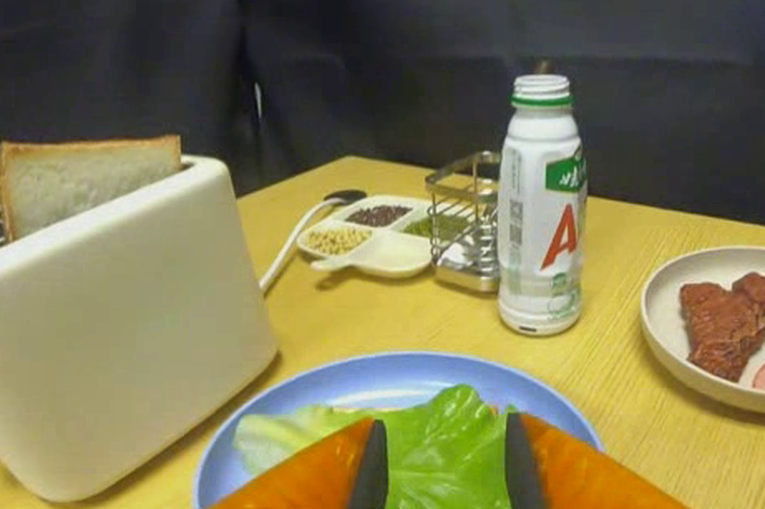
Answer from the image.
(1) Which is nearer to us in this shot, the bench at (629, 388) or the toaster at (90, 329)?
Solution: the toaster
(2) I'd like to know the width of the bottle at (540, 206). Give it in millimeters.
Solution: 59 millimeters
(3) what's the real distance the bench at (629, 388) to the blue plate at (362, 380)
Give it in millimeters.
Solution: 172 millimeters
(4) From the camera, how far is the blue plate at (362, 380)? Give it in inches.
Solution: 12.4 inches
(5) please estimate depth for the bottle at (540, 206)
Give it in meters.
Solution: 0.354 meters
